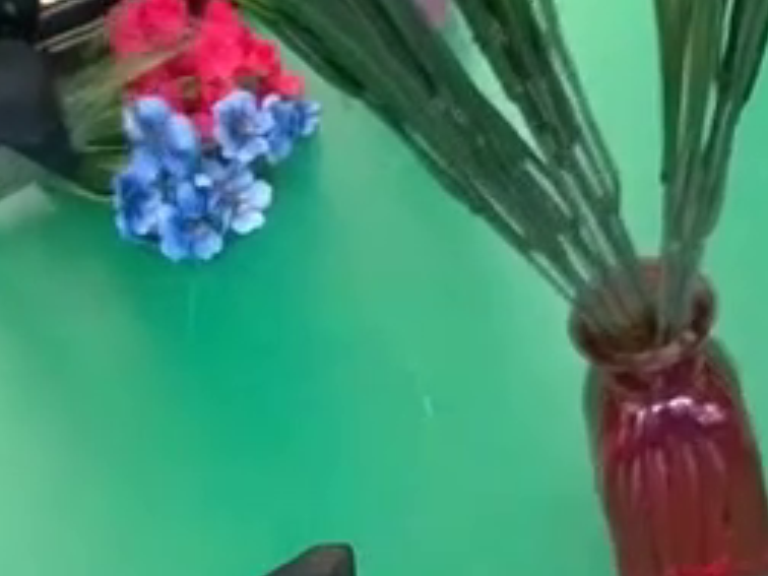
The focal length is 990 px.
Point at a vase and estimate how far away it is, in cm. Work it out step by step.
Location: (678, 458)
Opposite edges: (591, 458), (752, 424)
Size in the image = sqrt((752 - 591)^2 + (458 - 424)^2) = 165 px
Actual size ≈ 4.6 cm
Depth = focal length * actual size / size in the image = 990 * 4.6 / 165 = 27.6 cm
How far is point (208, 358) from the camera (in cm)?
44.5
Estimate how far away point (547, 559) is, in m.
0.340
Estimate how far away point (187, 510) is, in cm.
39.5
